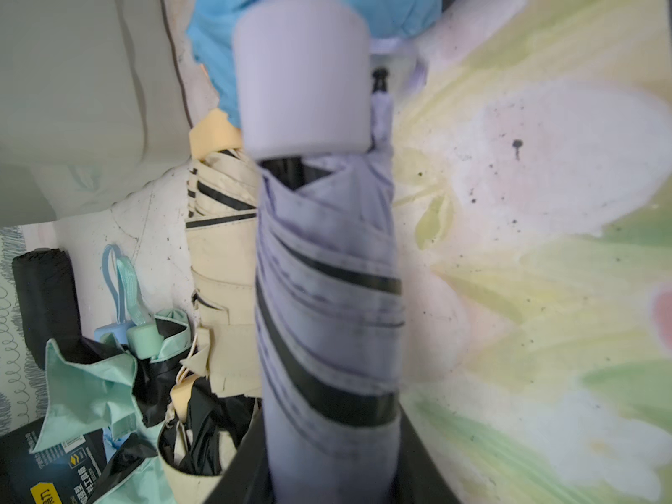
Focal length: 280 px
Comparing the spot at (448,433) and the spot at (491,167), the more distant object is the spot at (448,433).
Of the spot at (145,202) and the spot at (581,75), the one with the larger depth is the spot at (145,202).
Looking through the camera, the spot at (9,112) is about 117 millimeters away.
The actual distance between the spot at (581,75) and the spot at (466,453) is close to 165 millimeters.
The spot at (466,453) sits 149 millimeters from the camera.
As far as I can tell, the spot at (222,324) is 158 millimeters from the camera.
The estimated distance from the spot at (491,167) to the spot at (145,202) is 279 millimeters.
